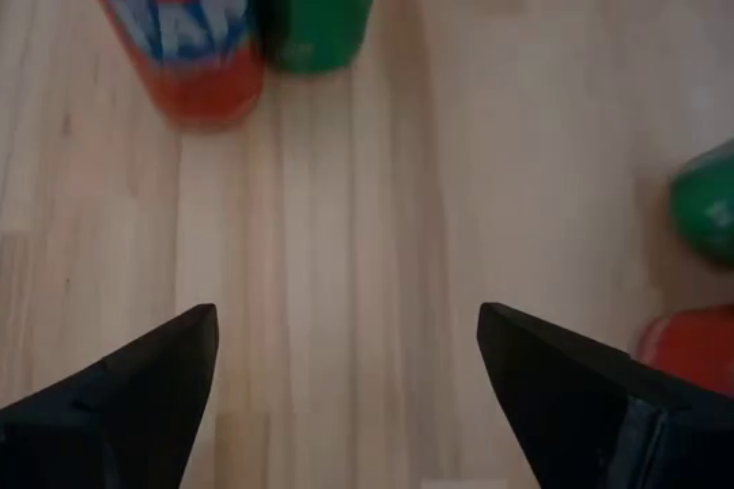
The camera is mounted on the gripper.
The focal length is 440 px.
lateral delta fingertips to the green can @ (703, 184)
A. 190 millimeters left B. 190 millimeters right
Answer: B
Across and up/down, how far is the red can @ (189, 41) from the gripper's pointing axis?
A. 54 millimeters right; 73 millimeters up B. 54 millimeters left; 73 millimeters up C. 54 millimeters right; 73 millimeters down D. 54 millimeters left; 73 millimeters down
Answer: B
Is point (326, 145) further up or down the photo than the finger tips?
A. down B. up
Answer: B
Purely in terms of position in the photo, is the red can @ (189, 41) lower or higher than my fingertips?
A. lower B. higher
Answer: B
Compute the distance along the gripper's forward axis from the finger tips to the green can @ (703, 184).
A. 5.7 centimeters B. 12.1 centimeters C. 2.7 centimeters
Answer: B
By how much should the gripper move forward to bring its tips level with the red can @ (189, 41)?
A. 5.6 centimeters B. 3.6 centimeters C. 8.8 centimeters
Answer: C
